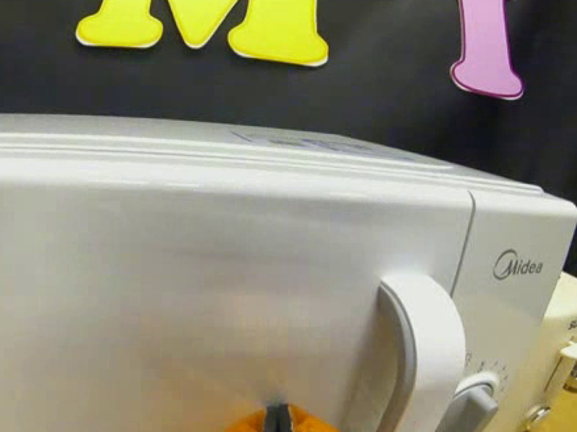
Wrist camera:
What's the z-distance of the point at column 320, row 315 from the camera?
124 millimeters
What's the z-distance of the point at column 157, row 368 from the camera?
112 millimeters
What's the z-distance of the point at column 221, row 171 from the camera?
108 millimeters
